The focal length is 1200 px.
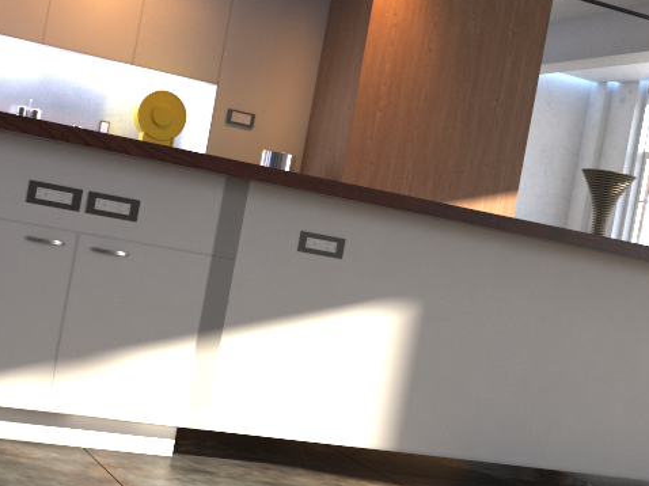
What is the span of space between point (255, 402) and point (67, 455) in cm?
65

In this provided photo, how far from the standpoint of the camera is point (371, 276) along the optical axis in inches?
158

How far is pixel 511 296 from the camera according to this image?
4.26 meters

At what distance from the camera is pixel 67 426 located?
3683mm

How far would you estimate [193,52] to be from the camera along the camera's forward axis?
647cm

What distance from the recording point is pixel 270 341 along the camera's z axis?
389 centimetres

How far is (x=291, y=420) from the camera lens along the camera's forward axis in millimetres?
3935

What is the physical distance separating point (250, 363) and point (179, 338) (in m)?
0.26

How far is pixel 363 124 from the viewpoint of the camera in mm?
6306

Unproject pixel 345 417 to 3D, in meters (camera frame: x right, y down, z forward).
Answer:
(0.07, 0.58, 4.02)

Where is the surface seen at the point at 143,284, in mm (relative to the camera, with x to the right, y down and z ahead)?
(-561, 128, 3695)

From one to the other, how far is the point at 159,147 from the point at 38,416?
91 cm

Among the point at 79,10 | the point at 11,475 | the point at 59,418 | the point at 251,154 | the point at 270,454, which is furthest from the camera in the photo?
the point at 251,154

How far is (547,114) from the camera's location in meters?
17.9

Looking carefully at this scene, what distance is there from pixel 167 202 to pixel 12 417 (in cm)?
81

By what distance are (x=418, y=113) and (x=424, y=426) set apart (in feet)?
8.69

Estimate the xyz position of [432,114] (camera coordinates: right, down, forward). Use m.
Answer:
(0.57, -0.69, 6.47)

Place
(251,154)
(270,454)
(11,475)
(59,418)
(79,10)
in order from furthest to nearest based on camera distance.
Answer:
(251,154)
(79,10)
(270,454)
(59,418)
(11,475)

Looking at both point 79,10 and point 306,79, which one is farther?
point 306,79

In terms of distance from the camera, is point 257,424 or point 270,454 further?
point 270,454

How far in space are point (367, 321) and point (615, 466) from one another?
118 cm

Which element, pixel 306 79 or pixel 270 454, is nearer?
pixel 270 454

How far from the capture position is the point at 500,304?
167 inches
